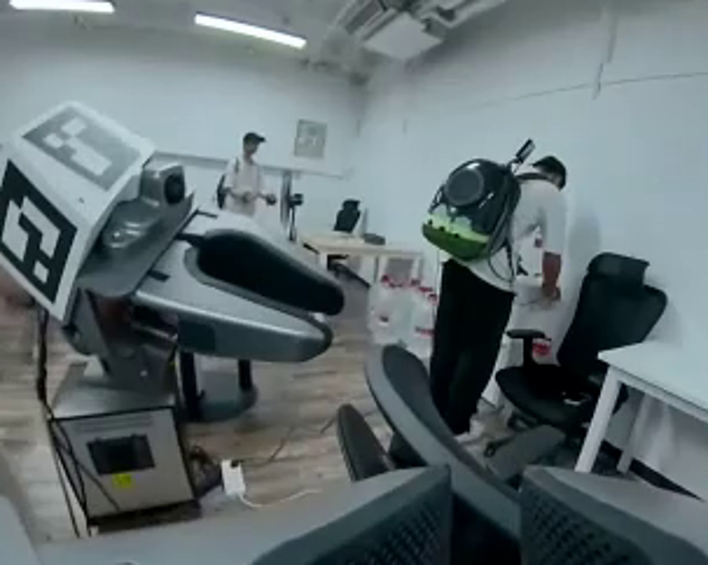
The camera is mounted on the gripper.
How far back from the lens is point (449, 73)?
3.66 m
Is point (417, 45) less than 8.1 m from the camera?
yes
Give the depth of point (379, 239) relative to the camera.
4.28 m
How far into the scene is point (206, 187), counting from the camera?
5.93 m
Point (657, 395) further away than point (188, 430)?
no
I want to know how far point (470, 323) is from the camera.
1.76 m
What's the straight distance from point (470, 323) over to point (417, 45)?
3.54 m
